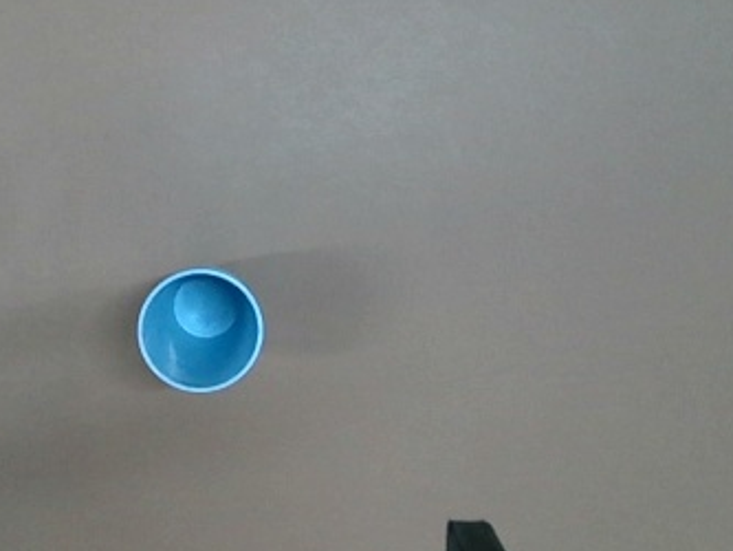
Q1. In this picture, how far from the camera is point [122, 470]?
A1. ~63.4 centimetres

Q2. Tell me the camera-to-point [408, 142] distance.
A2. ~63.1 centimetres

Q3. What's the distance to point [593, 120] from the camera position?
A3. ~64.7 centimetres

